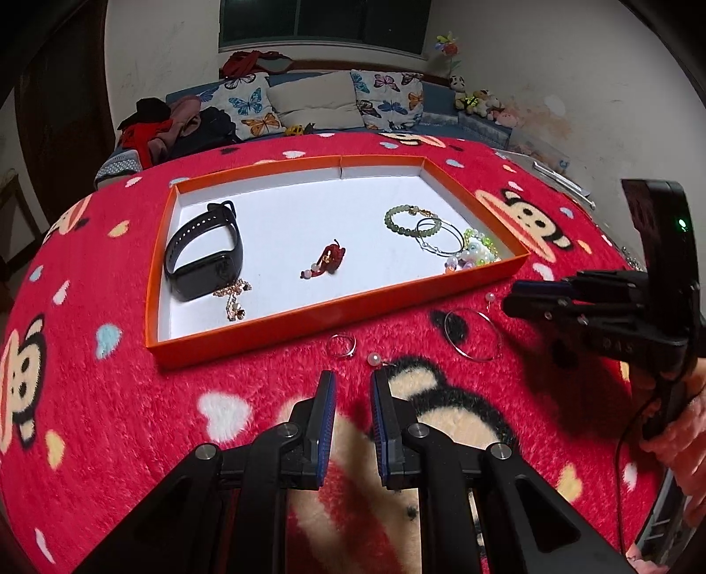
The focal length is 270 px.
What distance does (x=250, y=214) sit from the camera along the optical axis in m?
0.230

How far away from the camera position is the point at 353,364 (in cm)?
15.8

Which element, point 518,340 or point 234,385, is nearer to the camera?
point 234,385

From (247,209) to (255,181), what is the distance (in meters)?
0.039

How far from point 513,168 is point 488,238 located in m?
0.365

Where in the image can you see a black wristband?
[208,251]

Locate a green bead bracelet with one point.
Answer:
(399, 227)

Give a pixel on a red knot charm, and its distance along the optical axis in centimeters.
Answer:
(329, 261), 19.5 centimeters

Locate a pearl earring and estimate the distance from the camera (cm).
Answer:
[375, 358], 16.2 cm

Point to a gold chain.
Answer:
(232,297)

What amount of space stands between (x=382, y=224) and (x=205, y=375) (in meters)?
0.194

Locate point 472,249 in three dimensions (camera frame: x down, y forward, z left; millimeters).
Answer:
(-50, 214, -101)

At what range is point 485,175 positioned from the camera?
37.9cm

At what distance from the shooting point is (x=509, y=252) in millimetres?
230

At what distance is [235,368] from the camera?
0.146 metres

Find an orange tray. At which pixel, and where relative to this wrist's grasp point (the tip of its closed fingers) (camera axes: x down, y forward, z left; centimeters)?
(336, 319), offset (-2.8, 3.1, 1.1)

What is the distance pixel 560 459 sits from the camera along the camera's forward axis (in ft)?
0.405

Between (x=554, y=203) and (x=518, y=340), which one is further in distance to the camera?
(x=554, y=203)

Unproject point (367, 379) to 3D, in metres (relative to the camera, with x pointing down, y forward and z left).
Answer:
(0.042, 0.153, -0.008)

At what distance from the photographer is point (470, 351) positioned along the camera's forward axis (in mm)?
173

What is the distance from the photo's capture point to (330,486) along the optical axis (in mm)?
114

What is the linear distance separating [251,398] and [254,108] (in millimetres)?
1689
